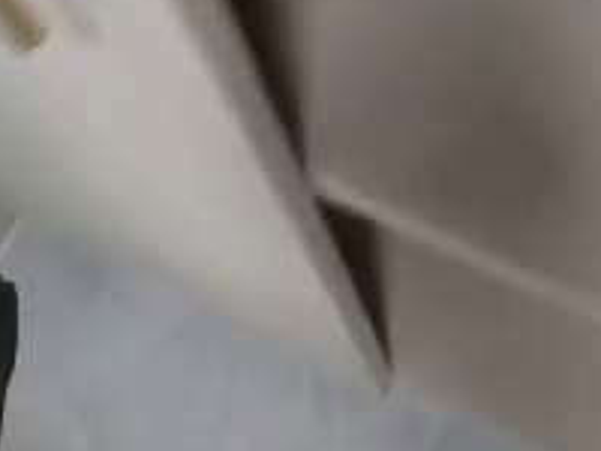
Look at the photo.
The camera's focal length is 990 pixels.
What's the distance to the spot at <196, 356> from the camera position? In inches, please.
Approx. 33.6 inches.
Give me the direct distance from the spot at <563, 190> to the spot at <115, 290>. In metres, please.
Approx. 0.573 metres.
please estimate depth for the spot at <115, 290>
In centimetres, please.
Approx. 89.8 centimetres.
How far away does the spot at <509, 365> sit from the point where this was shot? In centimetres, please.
Approx. 64.5 centimetres.
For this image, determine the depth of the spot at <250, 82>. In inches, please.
Approx. 14.9 inches.
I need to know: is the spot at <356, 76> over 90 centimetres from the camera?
No.
